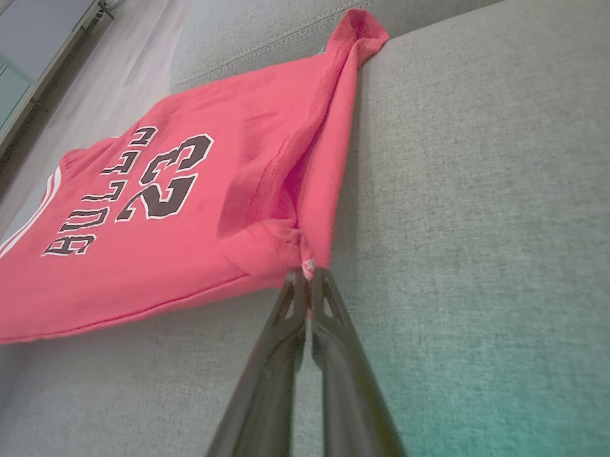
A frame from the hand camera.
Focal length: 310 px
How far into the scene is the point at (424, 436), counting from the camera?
10.3 centimeters
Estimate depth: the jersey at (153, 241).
20.8 centimeters
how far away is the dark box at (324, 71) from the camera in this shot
not in view
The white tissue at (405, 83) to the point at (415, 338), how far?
not in view
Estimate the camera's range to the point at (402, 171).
16.3 centimeters
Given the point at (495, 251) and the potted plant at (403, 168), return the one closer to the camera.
not in frame
